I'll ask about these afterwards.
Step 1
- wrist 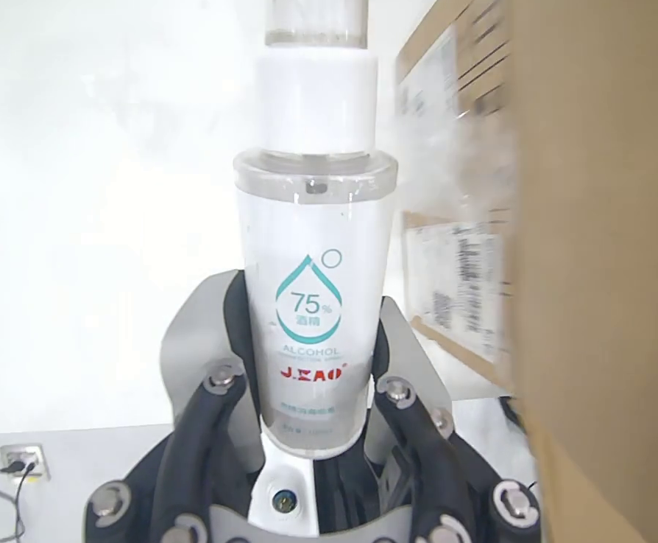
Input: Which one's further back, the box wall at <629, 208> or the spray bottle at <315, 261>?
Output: the box wall
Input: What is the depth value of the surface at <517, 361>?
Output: 17.4 centimetres
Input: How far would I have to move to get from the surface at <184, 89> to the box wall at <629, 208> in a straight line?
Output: 30.2 centimetres
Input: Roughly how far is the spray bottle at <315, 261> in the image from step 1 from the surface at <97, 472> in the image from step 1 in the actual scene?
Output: 119.4 centimetres
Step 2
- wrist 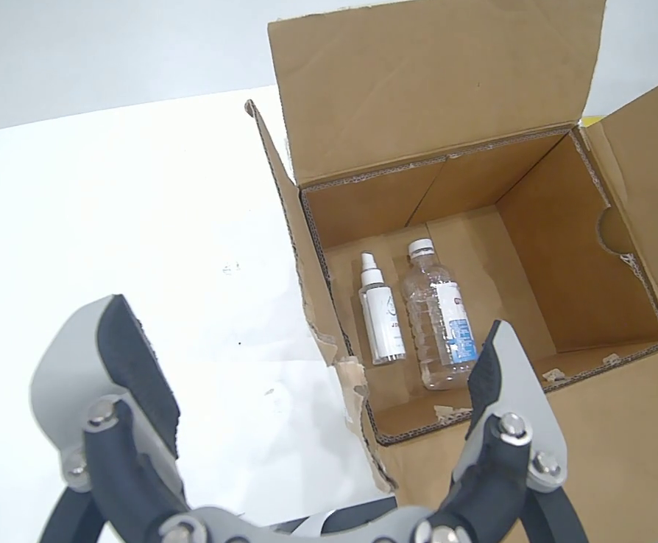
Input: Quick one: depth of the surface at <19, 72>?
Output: 124.6 centimetres
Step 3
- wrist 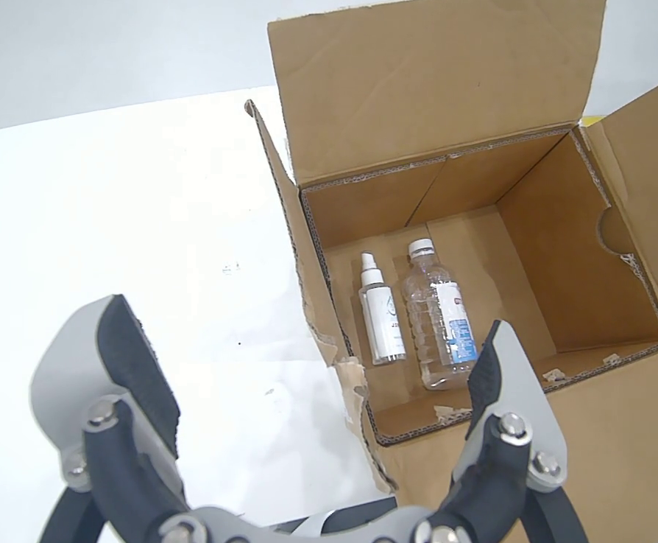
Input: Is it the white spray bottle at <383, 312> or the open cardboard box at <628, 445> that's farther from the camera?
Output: the white spray bottle
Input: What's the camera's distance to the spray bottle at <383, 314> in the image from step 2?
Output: 41.6 centimetres
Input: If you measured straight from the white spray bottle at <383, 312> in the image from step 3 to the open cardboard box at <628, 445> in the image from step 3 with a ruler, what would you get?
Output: 24.8 centimetres
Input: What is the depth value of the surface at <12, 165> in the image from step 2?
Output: 47.8 centimetres
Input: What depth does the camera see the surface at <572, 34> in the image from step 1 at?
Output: 12.3 centimetres
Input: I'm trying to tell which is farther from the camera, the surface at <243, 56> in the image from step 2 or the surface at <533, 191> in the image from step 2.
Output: the surface at <243, 56> in the image from step 2
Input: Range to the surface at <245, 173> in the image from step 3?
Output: 50.7 centimetres
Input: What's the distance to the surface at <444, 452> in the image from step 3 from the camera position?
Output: 25.7 centimetres
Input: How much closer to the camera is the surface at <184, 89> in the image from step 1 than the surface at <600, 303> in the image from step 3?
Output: 9.6 centimetres
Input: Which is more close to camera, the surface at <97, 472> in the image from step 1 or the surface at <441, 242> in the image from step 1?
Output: the surface at <441, 242> in the image from step 1
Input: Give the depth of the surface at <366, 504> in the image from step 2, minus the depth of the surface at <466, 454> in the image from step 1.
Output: 32.5 centimetres
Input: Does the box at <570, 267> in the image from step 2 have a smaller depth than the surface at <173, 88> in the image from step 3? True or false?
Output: true
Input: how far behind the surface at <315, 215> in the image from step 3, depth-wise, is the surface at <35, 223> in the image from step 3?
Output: 7.6 centimetres
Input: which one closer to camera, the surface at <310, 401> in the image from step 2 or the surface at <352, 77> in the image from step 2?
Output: the surface at <352, 77> in the image from step 2
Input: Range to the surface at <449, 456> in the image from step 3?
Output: 25.4 centimetres
